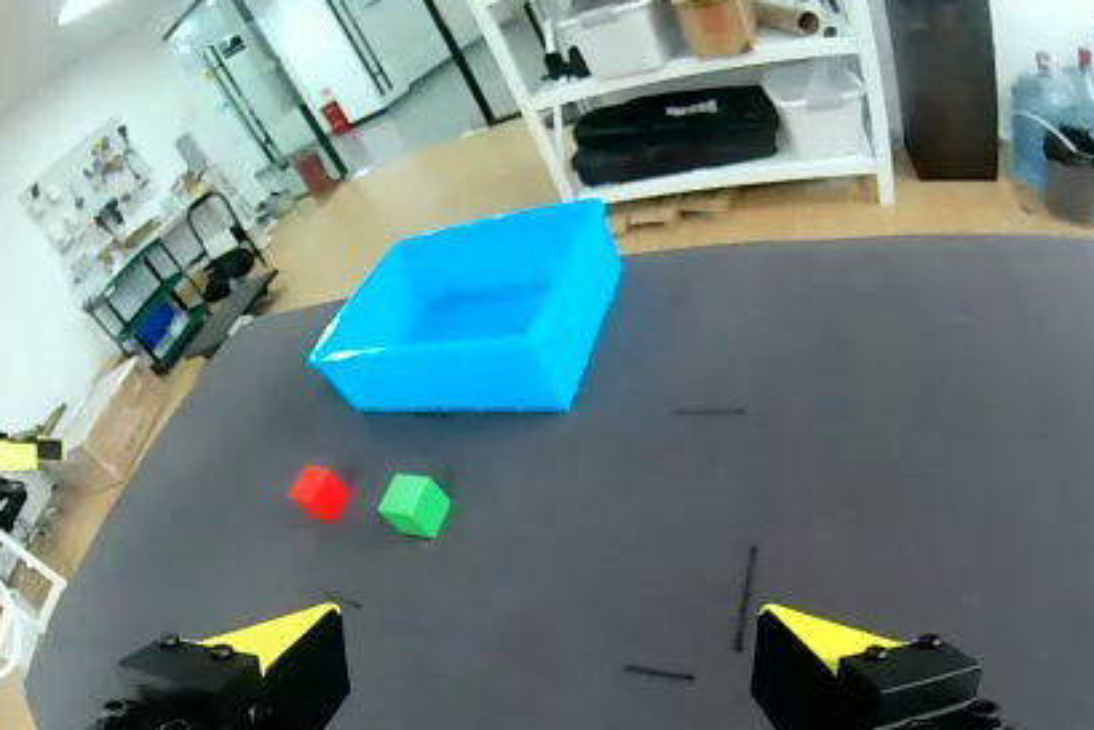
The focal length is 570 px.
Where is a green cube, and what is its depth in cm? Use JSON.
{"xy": [413, 504], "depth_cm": 35.0}
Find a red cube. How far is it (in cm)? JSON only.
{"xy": [322, 493], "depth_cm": 40.0}
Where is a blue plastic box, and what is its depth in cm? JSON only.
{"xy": [477, 316], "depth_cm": 51.3}
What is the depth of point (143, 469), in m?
0.63
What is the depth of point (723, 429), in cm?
33.4
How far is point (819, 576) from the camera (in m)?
0.25
